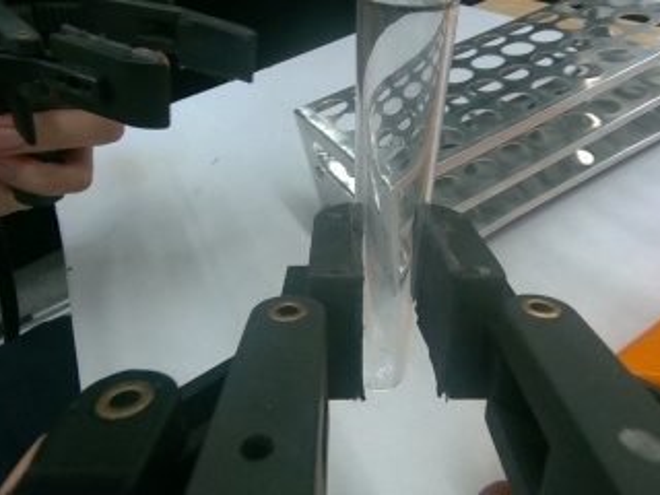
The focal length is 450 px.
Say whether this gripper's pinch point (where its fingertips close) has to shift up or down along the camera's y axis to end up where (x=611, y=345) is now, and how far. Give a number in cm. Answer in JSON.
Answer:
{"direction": "down", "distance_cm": 3.8}

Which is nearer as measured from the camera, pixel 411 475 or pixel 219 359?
pixel 411 475

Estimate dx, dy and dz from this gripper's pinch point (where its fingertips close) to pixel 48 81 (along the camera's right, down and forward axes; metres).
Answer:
(-0.112, -0.064, 0.047)

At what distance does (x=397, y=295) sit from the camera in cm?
9.5

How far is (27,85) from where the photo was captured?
17.9 centimetres

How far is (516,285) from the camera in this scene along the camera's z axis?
23.0cm

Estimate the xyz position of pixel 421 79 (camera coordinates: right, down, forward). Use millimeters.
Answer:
(15, -28, 73)

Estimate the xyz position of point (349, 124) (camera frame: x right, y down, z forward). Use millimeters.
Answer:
(11, -65, 236)

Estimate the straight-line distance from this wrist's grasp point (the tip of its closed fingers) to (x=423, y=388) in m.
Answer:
0.11

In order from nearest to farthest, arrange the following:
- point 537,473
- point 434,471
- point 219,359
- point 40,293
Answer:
1. point 537,473
2. point 434,471
3. point 219,359
4. point 40,293

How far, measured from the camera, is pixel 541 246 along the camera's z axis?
24.5 cm

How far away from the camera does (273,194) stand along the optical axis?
33.3 cm

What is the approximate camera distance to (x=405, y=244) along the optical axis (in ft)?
0.28

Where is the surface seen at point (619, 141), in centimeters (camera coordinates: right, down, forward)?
(17.9, -6.6, 26.6)

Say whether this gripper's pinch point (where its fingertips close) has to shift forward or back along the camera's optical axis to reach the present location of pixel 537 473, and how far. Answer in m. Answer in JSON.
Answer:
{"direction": "back", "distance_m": 0.049}

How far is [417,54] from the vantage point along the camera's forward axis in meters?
0.07

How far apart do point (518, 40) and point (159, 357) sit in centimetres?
28.0

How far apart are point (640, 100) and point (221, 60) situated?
23.5cm

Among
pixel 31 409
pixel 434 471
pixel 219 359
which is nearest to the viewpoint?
pixel 434 471

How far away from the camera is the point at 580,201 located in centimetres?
26.3

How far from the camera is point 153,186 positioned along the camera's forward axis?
14.66 inches

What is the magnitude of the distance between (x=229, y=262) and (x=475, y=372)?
0.748 feet

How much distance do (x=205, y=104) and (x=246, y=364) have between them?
455 millimetres

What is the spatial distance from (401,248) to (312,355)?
3.3cm

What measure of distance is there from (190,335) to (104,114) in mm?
131

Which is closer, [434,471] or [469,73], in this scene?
[434,471]

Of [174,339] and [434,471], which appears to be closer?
[434,471]
